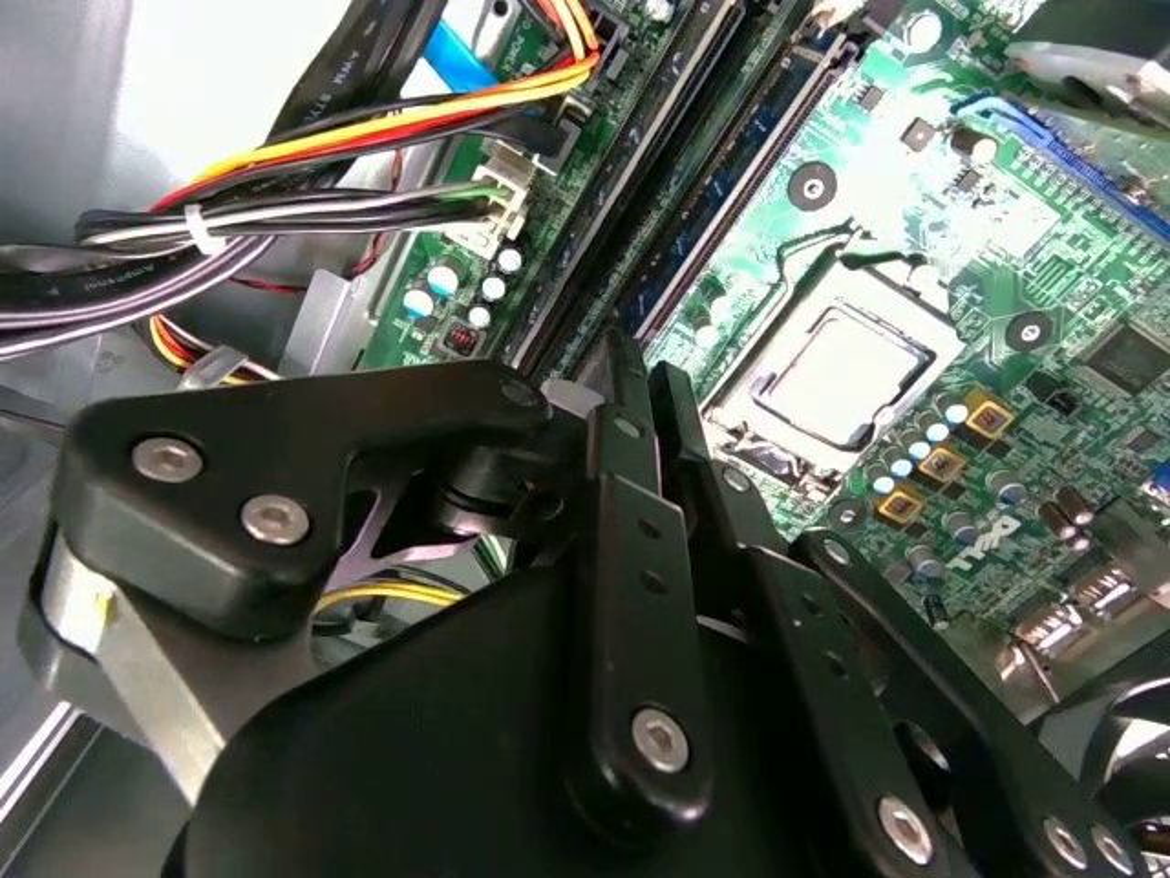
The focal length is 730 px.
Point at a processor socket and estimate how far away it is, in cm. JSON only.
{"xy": [854, 346], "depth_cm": 19.6}
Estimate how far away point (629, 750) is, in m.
0.060
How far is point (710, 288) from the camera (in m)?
0.194
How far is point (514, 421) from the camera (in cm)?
10.6
